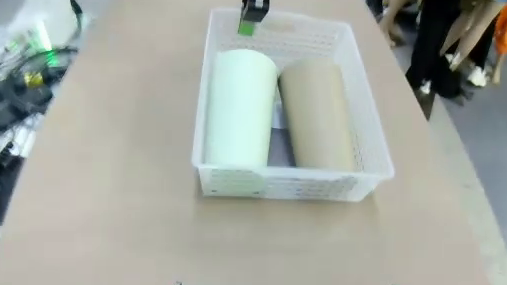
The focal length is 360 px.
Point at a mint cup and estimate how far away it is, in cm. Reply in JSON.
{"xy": [239, 108], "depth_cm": 38.7}
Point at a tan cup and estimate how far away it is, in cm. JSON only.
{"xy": [319, 113], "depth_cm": 40.7}
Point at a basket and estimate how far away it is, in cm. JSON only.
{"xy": [284, 181], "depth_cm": 38.3}
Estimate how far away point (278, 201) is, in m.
0.423
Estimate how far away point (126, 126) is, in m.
0.447
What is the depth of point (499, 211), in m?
1.683
